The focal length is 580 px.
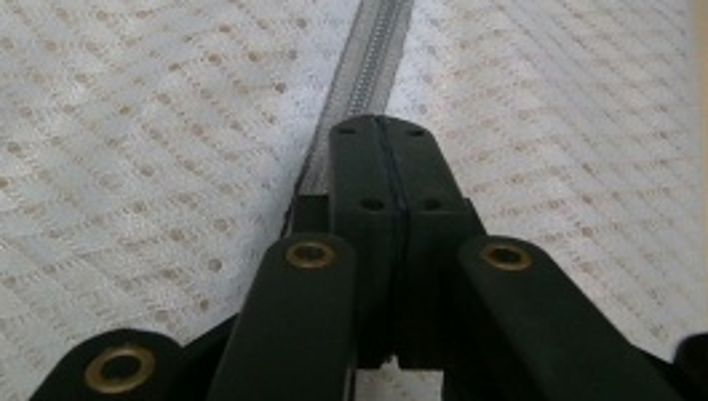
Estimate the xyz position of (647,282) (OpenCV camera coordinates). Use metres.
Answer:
(0.060, 0.016, 0.120)

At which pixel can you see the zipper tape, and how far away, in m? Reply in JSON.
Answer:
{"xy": [367, 60], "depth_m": 0.119}

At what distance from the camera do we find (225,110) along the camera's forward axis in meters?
0.11

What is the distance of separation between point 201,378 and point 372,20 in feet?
0.29

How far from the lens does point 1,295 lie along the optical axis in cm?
10.0

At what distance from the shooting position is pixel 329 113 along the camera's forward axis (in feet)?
0.37

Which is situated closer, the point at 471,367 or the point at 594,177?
the point at 471,367

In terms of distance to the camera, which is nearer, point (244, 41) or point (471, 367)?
point (471, 367)

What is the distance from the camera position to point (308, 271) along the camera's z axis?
0.07 metres

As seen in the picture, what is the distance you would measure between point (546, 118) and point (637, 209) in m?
0.03

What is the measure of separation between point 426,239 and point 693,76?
10.4cm

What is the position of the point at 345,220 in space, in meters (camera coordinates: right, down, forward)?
(-0.001, 0.002, 0.075)

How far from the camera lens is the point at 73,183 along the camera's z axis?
10.8cm

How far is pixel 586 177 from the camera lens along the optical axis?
0.12m

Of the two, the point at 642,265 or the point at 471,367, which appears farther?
the point at 642,265

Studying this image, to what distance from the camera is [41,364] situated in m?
0.10

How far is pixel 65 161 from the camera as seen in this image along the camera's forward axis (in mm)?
110

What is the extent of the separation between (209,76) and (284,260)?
0.06 metres
